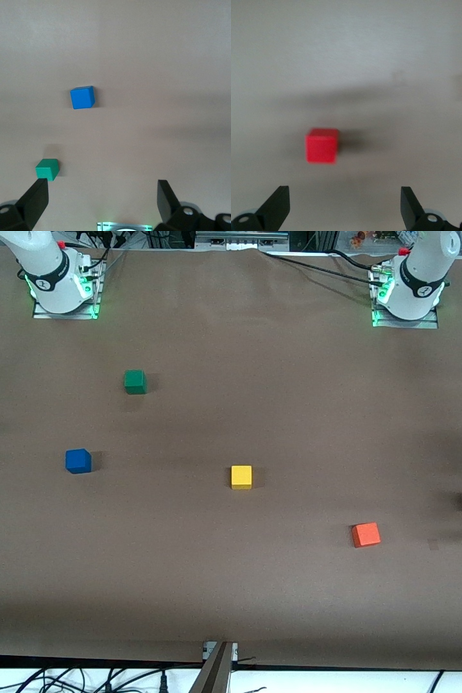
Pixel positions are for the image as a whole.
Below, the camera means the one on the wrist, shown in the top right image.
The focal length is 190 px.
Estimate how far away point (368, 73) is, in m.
0.34
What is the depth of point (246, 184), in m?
0.38
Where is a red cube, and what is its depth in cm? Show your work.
Location: (322, 146)
Endpoints: (305, 145), (337, 146)
Apparent span = sqrt((337 - 305)^2 + (146 - 145)^2) = 32 px
True span ≈ 5.3 cm
Depth = focal length * true span / apparent span = 190 * 5.3 / 32 = 31.5 cm
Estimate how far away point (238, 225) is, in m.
0.10
